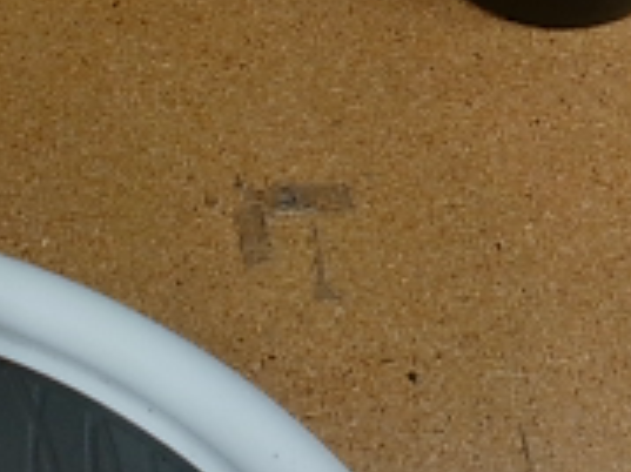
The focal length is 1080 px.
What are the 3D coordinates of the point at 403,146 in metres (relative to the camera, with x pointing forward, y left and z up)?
(0.408, -0.033, 0.034)

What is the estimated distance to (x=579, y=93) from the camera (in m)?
0.419

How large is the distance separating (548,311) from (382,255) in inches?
2.46

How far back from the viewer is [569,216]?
0.398 m

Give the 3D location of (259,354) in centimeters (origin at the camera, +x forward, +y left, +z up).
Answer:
(37.6, 2.0, -4.1)

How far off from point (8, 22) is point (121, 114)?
0.061m

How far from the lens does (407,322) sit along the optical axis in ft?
1.250

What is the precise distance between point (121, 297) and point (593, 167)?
0.181 metres

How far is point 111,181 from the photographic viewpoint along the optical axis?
1.314 ft

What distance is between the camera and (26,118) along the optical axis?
1.346 ft

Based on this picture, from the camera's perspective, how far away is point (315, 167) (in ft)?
1.326

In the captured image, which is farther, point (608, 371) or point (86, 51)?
point (86, 51)

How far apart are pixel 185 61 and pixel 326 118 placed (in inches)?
2.35

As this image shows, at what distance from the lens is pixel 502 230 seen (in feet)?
1.297

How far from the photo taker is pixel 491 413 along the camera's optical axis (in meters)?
0.369

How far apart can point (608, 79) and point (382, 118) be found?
0.090 metres

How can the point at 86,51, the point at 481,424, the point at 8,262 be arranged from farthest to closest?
the point at 86,51 > the point at 481,424 > the point at 8,262

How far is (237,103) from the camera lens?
0.414m

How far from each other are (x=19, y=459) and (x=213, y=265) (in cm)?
20.5

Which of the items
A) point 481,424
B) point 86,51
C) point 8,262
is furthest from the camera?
point 86,51

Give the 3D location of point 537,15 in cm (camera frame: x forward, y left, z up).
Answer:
(42.2, -8.6, 8.5)

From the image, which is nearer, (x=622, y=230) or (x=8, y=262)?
(x=8, y=262)

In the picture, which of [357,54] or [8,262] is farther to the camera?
[357,54]
